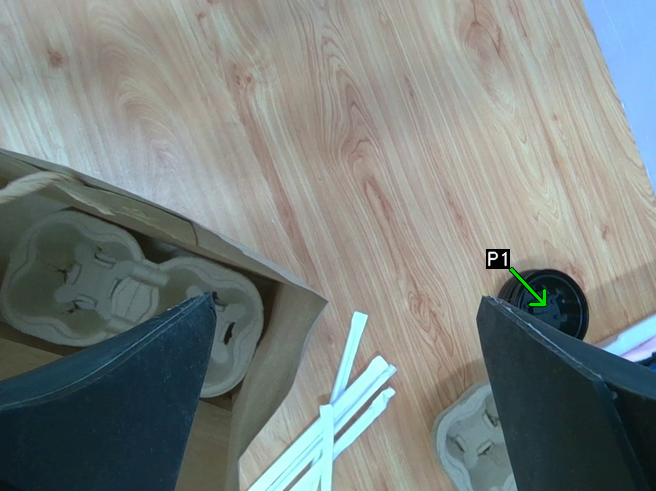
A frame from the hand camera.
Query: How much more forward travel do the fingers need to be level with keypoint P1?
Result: 7.5 inches
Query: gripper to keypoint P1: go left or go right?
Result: Right
